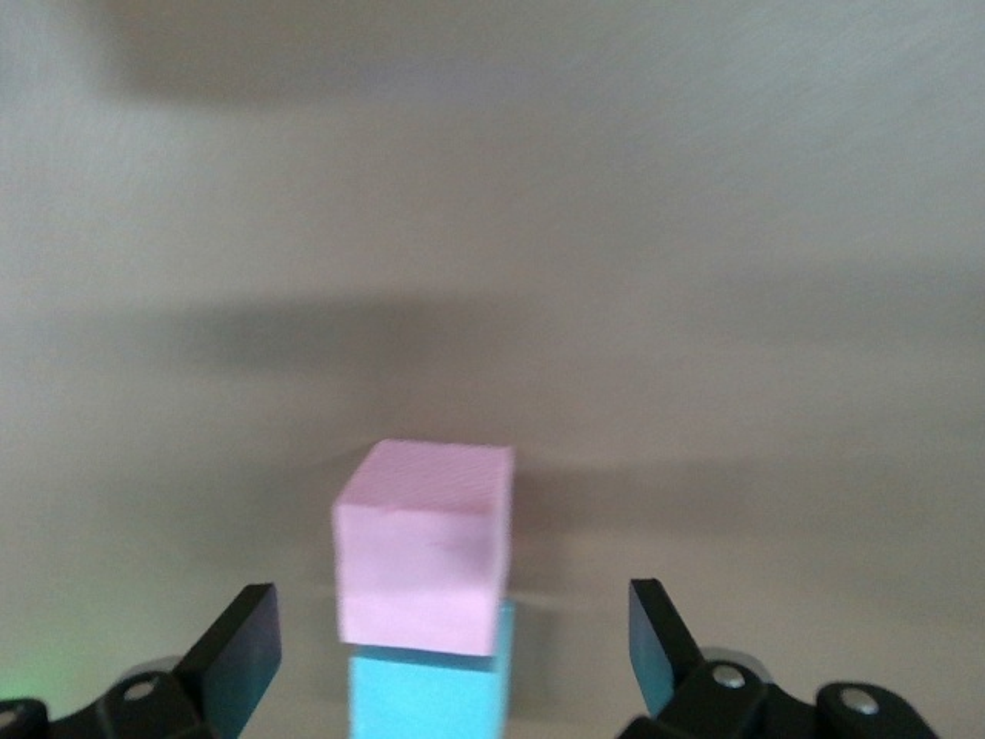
Aim at the light blue block at pixel (408, 693) image vertical direction: Down
the pink block at pixel (422, 511) from gripper fingertips: 46 mm
the light blue block at pixel (408, 693) lateral side relative to the gripper: Left
gripper approach distance the light blue block at pixel (408, 693): 60 mm
